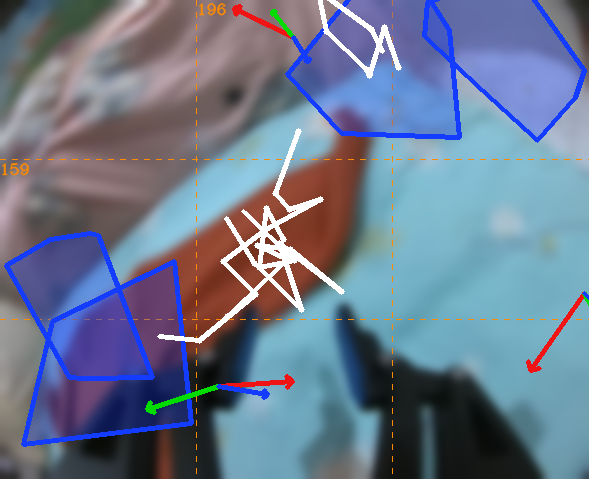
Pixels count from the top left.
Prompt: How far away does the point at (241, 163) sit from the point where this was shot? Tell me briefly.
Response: About 14.4 in.

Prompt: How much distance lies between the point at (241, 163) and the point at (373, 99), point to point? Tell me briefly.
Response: Best guess: 9.2 in.

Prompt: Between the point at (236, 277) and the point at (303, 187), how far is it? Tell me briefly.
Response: About 4.9 in, straight-line.

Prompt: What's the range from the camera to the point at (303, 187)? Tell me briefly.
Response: Approximately 10.7 in.

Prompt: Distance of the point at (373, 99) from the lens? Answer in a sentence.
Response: It's about 12.6 in away.

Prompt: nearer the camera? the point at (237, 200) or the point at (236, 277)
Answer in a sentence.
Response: That's the point at (236, 277).

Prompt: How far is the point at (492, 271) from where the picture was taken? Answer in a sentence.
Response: Its depth is about 5.5 in.

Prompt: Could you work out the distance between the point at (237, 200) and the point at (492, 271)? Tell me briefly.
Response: Around 11.9 in, point to point.

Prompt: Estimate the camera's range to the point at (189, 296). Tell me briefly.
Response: Roughly 9.9 in.

